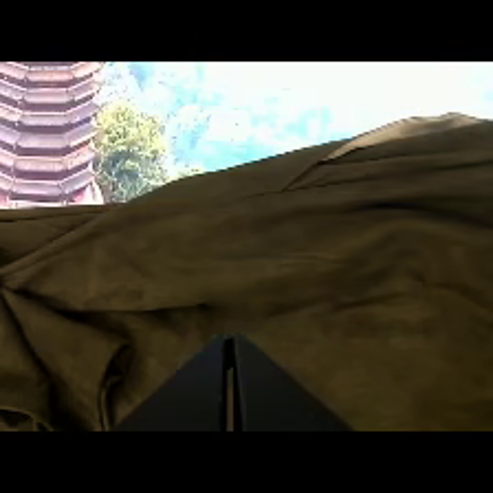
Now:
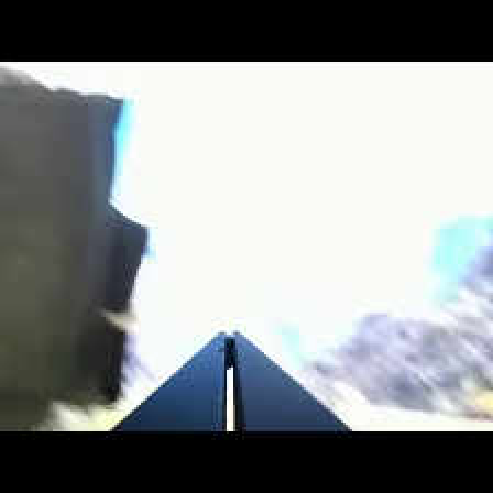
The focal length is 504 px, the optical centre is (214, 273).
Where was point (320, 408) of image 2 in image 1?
on the gripper
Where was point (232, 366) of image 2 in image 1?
on the gripper
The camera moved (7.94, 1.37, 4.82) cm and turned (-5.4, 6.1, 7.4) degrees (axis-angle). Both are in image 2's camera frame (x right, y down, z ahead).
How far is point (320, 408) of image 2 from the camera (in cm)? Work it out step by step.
In image 1: it moves with the camera, so can't triangulate
Depth by eye ≈ 11.8 cm
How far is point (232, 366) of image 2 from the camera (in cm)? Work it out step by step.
In image 1: it moves with the camera, so can't triangulate
Depth by eye ≈ 15.8 cm
